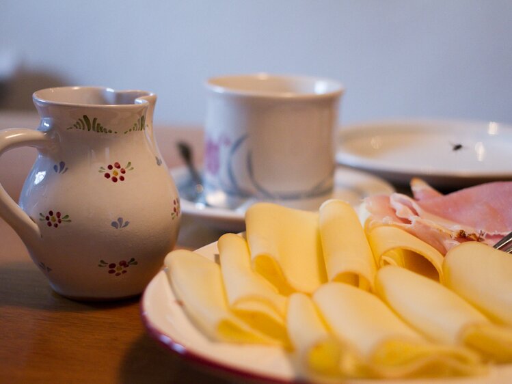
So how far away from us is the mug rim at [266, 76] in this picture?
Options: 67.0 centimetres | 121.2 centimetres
67.0 centimetres

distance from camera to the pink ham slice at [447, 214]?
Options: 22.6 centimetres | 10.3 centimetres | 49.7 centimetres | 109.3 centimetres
49.7 centimetres

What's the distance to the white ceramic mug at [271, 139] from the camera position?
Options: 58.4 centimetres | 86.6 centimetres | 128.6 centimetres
58.4 centimetres

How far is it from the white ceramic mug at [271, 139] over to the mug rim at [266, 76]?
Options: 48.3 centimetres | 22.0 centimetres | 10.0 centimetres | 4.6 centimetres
10.0 centimetres

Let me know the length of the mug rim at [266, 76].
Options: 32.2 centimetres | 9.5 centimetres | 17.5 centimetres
9.5 centimetres

